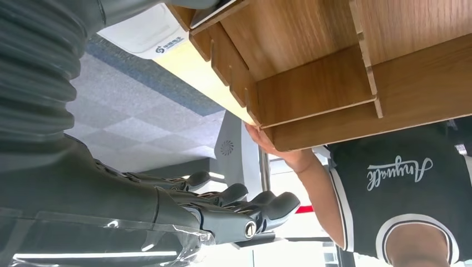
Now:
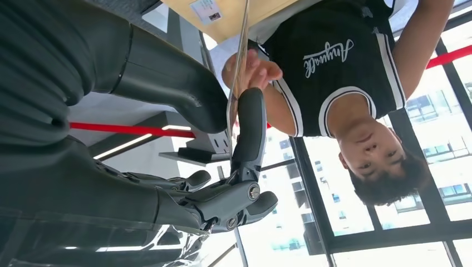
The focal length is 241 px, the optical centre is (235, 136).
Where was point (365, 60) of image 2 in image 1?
[446, 187]
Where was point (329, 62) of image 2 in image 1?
[398, 178]
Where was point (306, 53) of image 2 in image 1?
[373, 163]
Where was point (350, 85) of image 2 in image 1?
[424, 213]
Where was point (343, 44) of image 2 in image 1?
[418, 162]
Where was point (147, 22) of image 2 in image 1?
hidden
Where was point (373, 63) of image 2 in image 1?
[456, 192]
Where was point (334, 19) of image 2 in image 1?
[410, 133]
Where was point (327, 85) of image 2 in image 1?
[393, 203]
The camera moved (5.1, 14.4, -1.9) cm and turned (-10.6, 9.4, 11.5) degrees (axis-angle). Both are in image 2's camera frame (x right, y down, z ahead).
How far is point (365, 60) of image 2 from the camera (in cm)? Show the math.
Match in image 1: (446, 187)
Lens distortion: small
Without the rotation = (446, 187) rotated by (10.6, -9.4, -11.5) degrees = (385, 105)
Parallax in y = 105 - 60 = 45 px
Pixels from centre = 105 - 136 = -31 px
Depth = (focal length × move down - pixels from centre × move ahead) / parallax = (241 × 14.4 - (-31) × (-1.9)) / 45 = (3470.4 - 58.9) / 45 = 3411.5 / 45 = 75.8 cm
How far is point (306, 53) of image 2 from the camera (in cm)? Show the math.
Match in image 1: (373, 163)
Lens distortion: small
Without the rotation = (373, 163) rotated by (10.6, -9.4, -11.5) degrees = (323, 96)
Parallax in y = 96 - 53 = 43 px
Pixels from centre = 96 - 136 = -40 px
Depth = (focal length × move down - pixels from centre × move ahead) / parallax = (241 × 14.4 - (-40) × (-1.9)) / 43 = (3470.4 - 76) / 43 = 3394.4 / 43 = 78.9 cm
